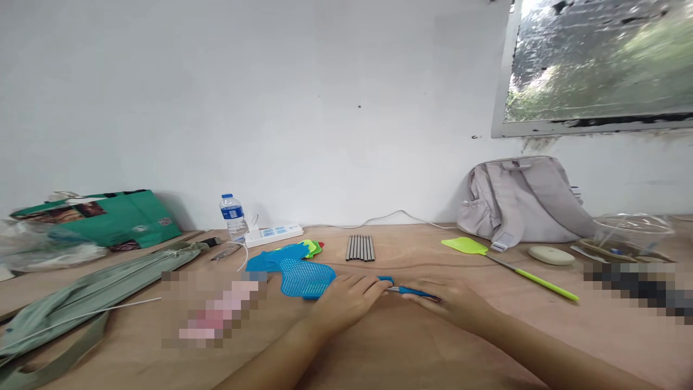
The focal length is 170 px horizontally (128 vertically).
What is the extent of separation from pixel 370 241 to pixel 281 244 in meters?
0.31

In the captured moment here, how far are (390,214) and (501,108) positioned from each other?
66.1 cm

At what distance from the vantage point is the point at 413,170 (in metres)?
0.66

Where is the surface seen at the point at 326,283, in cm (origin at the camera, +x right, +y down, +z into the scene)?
(-4.2, 19.2, 29.0)

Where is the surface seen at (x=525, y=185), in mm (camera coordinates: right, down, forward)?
(592, -52, 587)

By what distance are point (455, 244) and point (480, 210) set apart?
173 millimetres

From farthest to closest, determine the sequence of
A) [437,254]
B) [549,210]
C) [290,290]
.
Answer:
[549,210], [437,254], [290,290]

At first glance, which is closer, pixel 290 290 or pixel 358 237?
pixel 290 290

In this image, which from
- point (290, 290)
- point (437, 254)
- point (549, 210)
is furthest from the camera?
point (549, 210)

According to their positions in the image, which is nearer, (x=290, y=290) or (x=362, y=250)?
(x=290, y=290)

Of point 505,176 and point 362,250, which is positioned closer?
point 362,250

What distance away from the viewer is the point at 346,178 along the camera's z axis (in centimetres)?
64.4

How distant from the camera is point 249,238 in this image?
1.964 ft

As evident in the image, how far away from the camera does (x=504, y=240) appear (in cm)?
48.2

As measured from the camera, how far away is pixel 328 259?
492 millimetres

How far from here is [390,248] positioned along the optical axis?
53.5 cm

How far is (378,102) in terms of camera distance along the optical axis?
59.0 centimetres

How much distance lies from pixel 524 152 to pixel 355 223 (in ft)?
2.42

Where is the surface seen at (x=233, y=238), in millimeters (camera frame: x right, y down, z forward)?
(-458, 213, 670)

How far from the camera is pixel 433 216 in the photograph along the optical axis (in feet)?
2.35

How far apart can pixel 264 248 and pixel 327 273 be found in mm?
388

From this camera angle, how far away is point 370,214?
0.71 m

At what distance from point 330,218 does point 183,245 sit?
1.759ft
